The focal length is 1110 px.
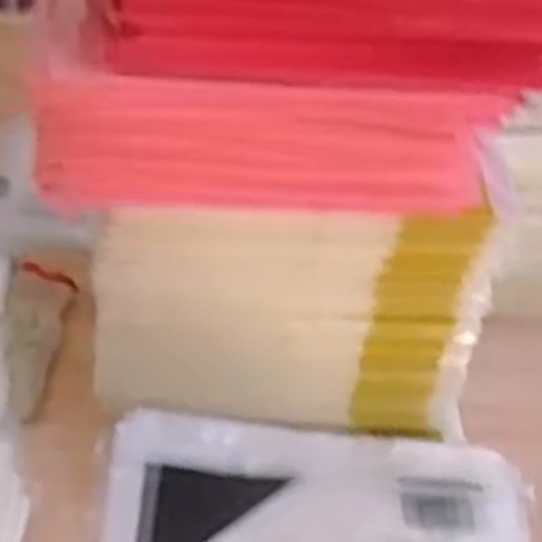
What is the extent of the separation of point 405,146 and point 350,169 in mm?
46

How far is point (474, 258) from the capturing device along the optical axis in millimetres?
814

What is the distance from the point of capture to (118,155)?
771 millimetres

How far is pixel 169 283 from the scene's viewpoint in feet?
2.734

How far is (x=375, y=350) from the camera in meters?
0.866

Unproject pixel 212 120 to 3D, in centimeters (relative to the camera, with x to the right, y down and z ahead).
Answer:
(-4.1, -10.6, 77.2)

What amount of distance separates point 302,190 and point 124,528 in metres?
0.287

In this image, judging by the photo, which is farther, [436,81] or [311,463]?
[311,463]

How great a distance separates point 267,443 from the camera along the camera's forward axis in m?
0.911

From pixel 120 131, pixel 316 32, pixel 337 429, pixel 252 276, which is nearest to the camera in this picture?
pixel 316 32

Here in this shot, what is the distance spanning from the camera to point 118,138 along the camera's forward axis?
0.766 meters

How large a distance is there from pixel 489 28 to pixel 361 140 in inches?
5.03

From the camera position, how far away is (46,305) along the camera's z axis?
1.012 m

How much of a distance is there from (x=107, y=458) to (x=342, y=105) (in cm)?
34.6

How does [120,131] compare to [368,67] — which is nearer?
[368,67]

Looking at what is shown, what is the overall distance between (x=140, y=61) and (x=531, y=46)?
249 mm

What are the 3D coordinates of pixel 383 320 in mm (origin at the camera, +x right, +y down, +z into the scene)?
(86, 38, 849)

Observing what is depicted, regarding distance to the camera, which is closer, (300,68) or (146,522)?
(300,68)

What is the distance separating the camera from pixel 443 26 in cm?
68.1

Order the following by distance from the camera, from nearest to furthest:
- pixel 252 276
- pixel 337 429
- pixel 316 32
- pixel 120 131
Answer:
pixel 316 32 < pixel 120 131 < pixel 252 276 < pixel 337 429

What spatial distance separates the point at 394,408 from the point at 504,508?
11.6 centimetres

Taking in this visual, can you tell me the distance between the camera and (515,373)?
3.585 feet

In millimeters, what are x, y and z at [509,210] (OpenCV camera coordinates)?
(177, -45, 814)
